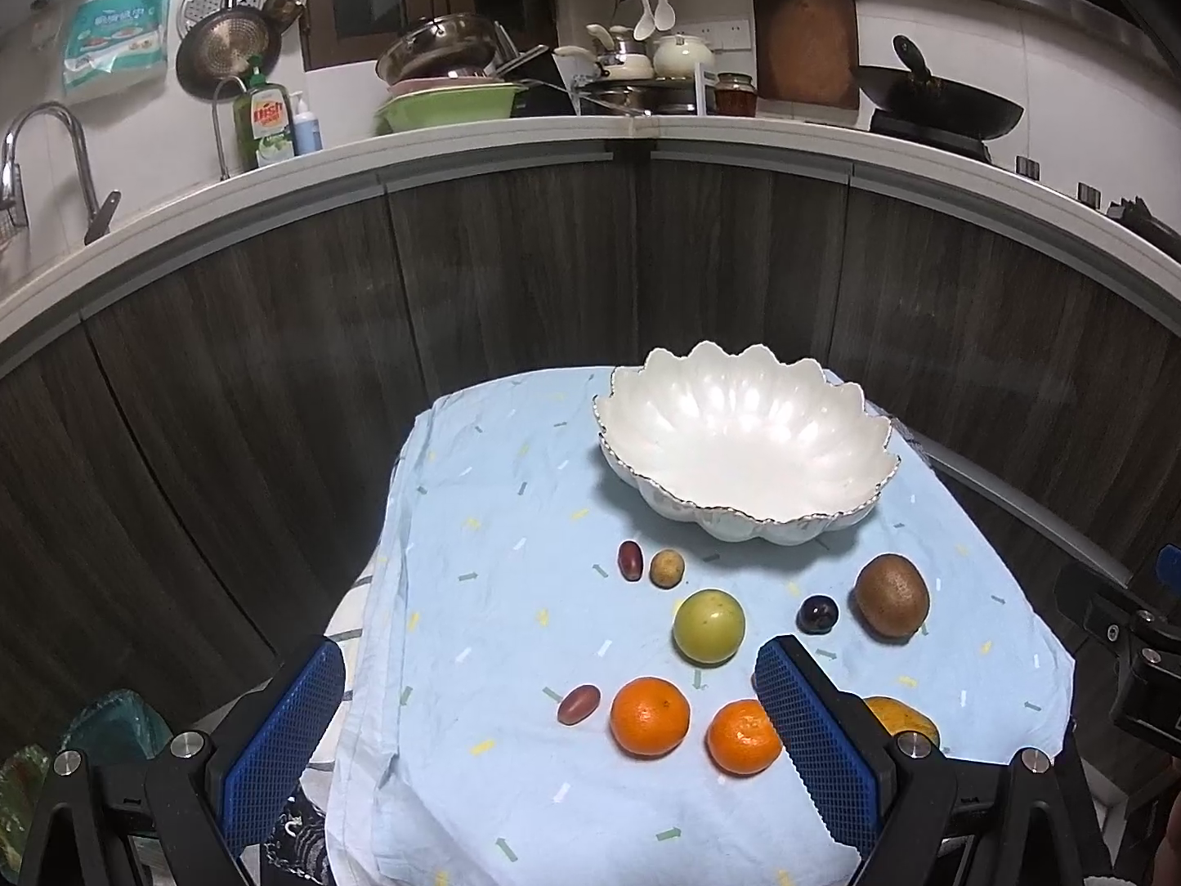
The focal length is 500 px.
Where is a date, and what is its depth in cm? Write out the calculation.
Location: (579, 703)
Opposite edges: (560, 723), (596, 687)
Span in the image = √((596 − 560)² + (723 − 687)²) = 51 px
True span ≈ 3.1 cm
Distance from the camera = focal length × true span ÷ span in the image = 500 × 3.1 ÷ 51 = 30.4 cm
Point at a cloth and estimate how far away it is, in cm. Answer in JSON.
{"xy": [491, 799], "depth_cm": 25.0}
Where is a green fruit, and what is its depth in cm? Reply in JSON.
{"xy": [709, 628], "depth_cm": 29.3}
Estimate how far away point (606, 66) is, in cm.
92.3
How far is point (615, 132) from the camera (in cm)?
63.0
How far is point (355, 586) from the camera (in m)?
0.386
